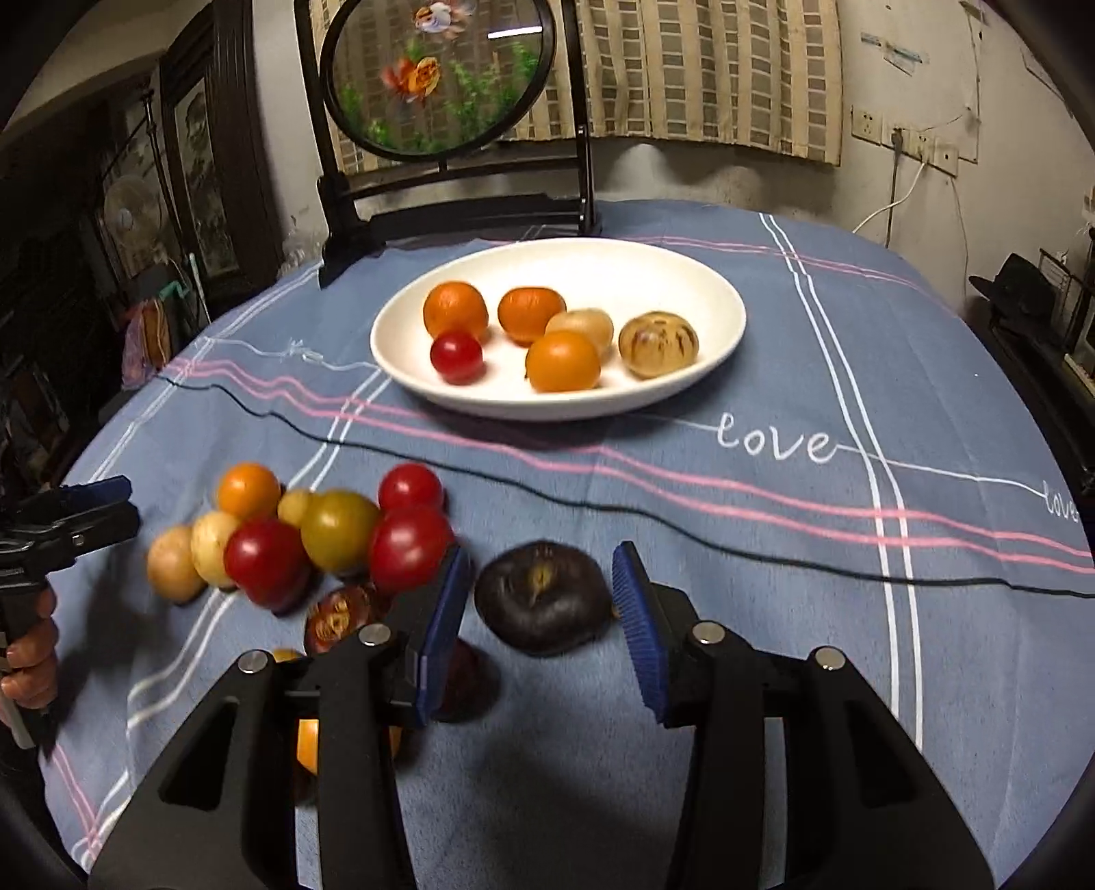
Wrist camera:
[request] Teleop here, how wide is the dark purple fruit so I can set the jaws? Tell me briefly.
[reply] The dark purple fruit: about 4.5 centimetres.
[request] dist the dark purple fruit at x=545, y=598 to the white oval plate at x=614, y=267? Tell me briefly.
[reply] Just about 29.5 centimetres.
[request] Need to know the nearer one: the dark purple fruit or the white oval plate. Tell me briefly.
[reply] the dark purple fruit
